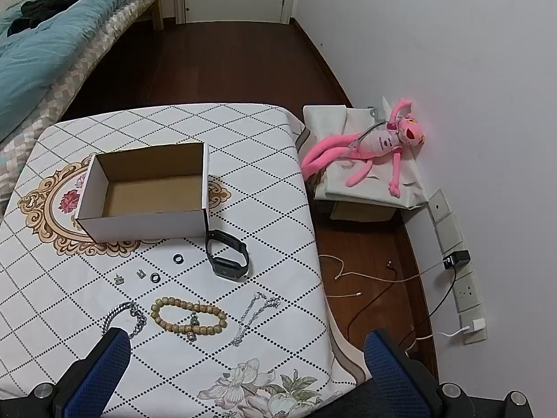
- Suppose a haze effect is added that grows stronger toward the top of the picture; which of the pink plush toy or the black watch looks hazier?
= the pink plush toy
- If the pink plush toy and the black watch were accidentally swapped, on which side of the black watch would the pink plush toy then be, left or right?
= left
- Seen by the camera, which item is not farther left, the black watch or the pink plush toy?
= the pink plush toy
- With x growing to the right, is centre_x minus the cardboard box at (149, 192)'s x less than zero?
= no
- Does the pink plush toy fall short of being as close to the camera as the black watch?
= yes
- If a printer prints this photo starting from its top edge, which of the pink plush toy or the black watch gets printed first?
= the pink plush toy
